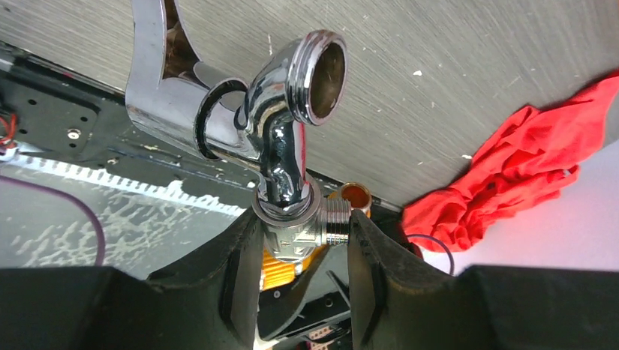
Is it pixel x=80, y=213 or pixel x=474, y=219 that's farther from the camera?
Pixel x=474, y=219.

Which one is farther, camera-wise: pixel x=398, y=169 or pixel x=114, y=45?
Pixel x=398, y=169.

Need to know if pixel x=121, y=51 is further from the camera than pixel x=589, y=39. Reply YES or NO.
NO.

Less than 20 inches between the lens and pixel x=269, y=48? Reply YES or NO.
YES.

